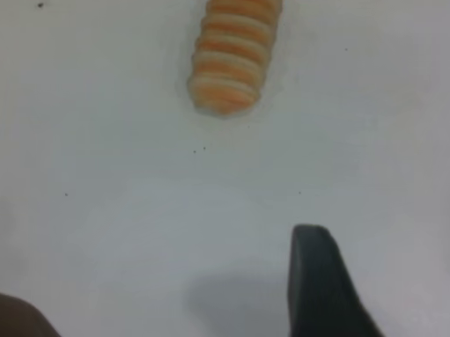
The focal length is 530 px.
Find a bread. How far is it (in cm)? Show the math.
Position in the image: (237, 32)
Edges: (201, 25), (274, 41)
Size in the image = √((274 − 201)² + (41 − 25)²) = 75 px
True size ≈ 6.2 cm
Depth = focal length × true size ÷ size in the image = 530 × 6.2 ÷ 75 = 43.8 cm
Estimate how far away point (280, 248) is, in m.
0.430
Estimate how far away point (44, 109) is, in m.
0.454
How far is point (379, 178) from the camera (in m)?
0.448
